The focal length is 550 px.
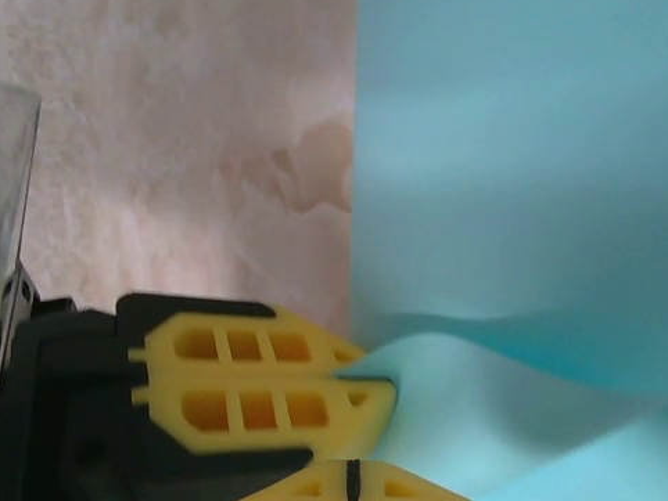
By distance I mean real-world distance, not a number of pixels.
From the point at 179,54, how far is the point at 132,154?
0.071 meters

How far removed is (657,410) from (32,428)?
0.385 ft

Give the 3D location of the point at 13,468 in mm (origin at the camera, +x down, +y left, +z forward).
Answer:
(39, 58, 97)

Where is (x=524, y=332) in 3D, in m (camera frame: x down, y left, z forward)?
(0.018, -0.042, 0.117)

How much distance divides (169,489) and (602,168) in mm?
101

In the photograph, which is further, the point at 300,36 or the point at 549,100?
the point at 300,36

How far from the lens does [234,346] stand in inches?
5.42

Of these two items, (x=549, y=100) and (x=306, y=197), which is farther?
(x=306, y=197)

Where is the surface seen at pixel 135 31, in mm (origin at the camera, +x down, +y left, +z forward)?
(-101, 91, 259)

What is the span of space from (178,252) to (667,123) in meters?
0.202

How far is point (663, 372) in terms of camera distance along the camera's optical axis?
3.75 inches

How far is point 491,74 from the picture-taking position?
0.387 feet

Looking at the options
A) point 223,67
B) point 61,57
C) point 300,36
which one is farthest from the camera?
point 61,57

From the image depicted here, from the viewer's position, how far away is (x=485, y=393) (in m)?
0.123

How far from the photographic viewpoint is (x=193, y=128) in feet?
0.737

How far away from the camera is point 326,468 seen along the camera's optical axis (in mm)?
84

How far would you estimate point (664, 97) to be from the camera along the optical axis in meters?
0.092

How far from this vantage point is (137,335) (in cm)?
12.6

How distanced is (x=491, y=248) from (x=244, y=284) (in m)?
0.110

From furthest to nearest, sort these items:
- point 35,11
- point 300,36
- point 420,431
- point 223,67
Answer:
point 35,11
point 223,67
point 300,36
point 420,431

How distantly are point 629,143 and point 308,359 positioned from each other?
8.8 cm

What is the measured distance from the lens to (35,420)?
0.345 feet

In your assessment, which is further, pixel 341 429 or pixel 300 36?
pixel 300 36
